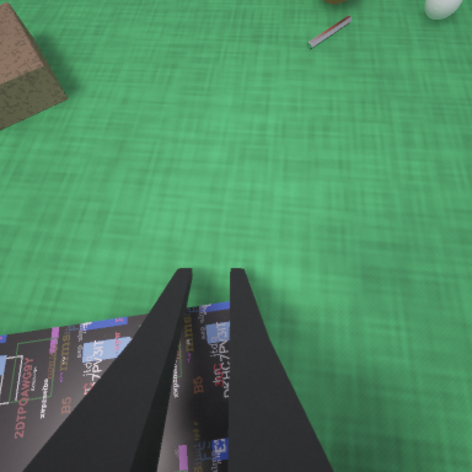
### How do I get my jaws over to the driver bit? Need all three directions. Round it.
right: 9 cm; up: 12 cm; forward: 14 cm

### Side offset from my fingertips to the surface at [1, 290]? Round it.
left: 12 cm

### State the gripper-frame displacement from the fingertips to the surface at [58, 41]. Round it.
left: 13 cm; up: 12 cm; forward: 16 cm

